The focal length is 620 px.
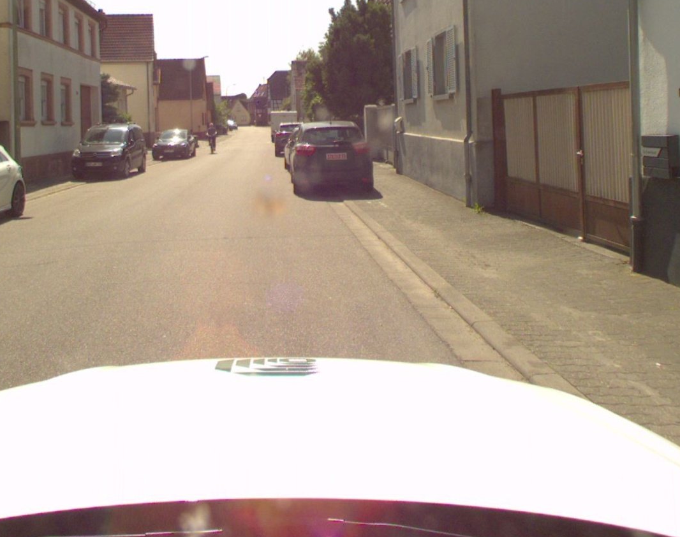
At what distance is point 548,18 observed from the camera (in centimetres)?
1002

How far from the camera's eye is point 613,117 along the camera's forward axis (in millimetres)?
7068

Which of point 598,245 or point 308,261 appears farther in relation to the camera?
point 598,245

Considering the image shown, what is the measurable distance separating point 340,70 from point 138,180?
11.8m

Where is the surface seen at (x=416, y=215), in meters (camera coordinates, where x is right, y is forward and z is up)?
(1.20, 10.38, 0.89)

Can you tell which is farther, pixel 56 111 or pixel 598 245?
pixel 56 111

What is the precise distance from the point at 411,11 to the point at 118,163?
10190mm

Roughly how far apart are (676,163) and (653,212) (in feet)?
1.89

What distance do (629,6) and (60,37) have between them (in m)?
20.4

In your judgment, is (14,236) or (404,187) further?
(404,187)

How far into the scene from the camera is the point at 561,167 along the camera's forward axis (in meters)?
8.35

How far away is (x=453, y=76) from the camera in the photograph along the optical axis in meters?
11.1

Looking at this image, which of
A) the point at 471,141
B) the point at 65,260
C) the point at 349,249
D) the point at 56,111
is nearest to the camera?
the point at 65,260

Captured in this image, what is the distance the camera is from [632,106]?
237 inches

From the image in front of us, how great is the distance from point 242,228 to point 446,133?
5.06 metres

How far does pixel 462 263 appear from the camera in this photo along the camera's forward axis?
7.12 m

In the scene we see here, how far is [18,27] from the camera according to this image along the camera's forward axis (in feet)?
53.0

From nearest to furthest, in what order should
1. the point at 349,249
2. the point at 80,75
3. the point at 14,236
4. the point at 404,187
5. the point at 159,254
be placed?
the point at 159,254
the point at 349,249
the point at 14,236
the point at 404,187
the point at 80,75

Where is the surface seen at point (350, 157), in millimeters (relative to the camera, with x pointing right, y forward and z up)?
(204, 13340, 2359)

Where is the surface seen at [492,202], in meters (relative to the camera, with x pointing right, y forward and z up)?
(2.43, 10.53, 1.10)

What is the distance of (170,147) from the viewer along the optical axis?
29.8 metres

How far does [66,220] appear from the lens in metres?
10.1

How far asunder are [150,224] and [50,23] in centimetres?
1396
